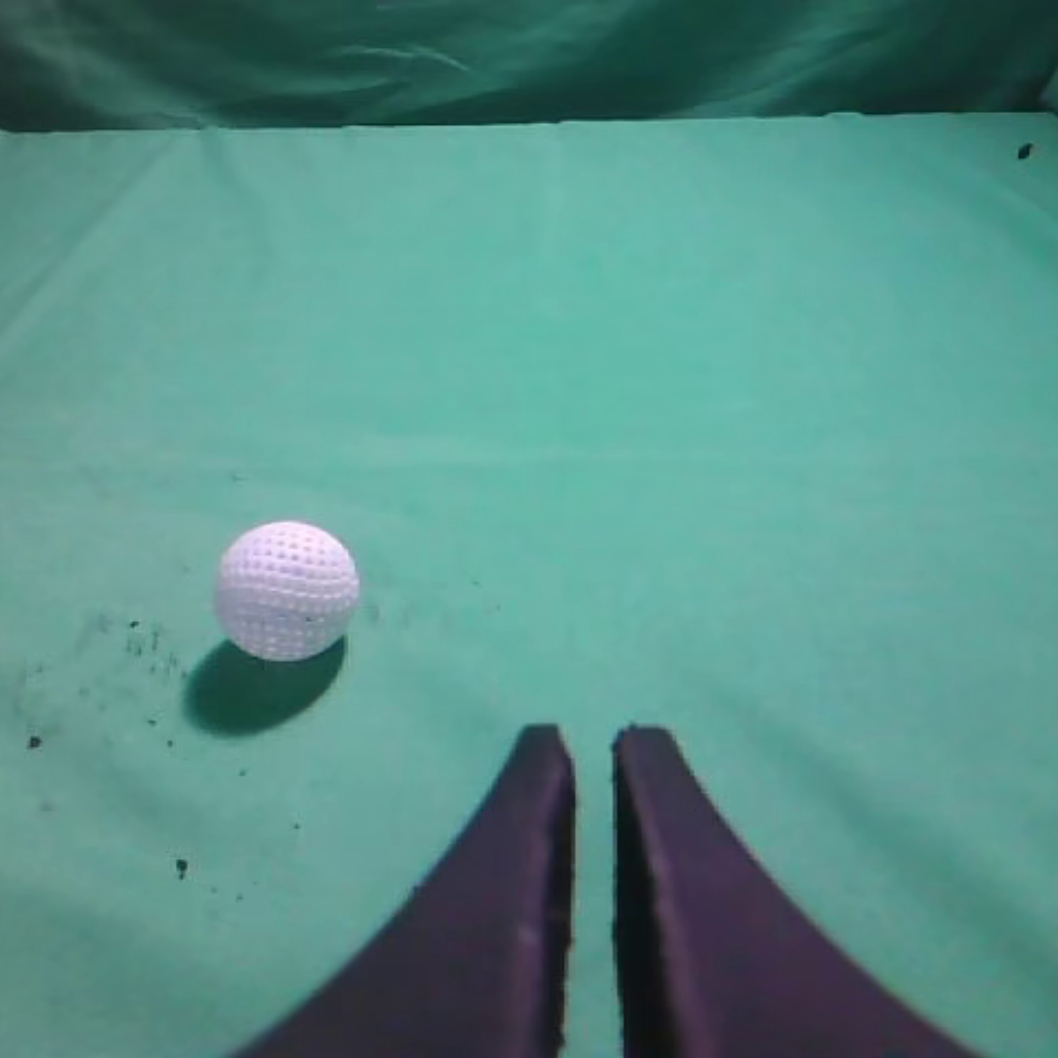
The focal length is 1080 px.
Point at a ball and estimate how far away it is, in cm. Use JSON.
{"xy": [289, 591], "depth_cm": 29.3}
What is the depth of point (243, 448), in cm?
40.1
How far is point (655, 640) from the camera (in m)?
0.317
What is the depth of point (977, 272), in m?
0.486
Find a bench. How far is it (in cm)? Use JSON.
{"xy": [810, 444], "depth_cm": 39.1}
